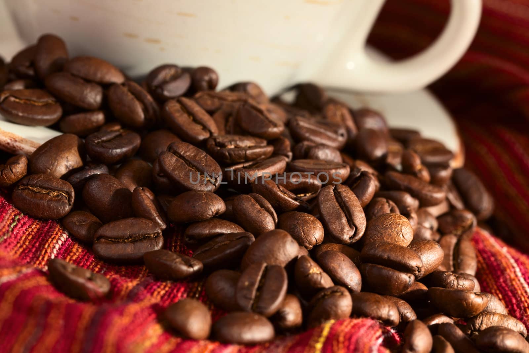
> Edge to edge, how wide is the coffee bean at column 127, row 240?
7 millimetres
> Before I go further, how long is the coffee bean at column 127, row 240?
11 millimetres
> What is the longest measurement of the roasted coffee bean at column 238, row 149?
12 millimetres
> Please estimate how far the coffee bean at column 127, row 240 lies from the roasted coffee bean at column 238, row 149.
26 millimetres
> At what distance from the camera does the coffee bean at column 127, row 240 appear?
118 millimetres
> Say the depth of the roasted coffee bean at column 238, row 149.
130 millimetres
